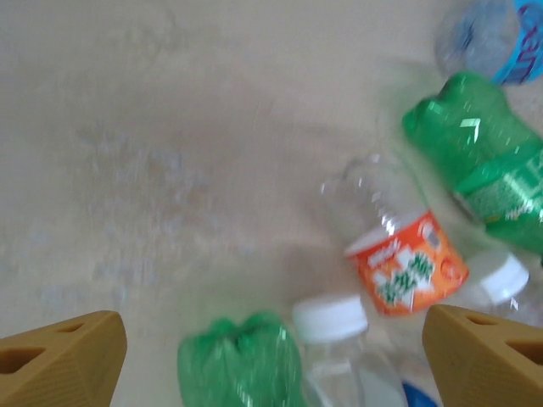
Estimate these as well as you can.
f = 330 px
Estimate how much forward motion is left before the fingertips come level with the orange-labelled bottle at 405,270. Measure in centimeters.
7.2
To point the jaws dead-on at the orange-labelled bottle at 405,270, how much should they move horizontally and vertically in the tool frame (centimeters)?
7.1 right and 3.7 down
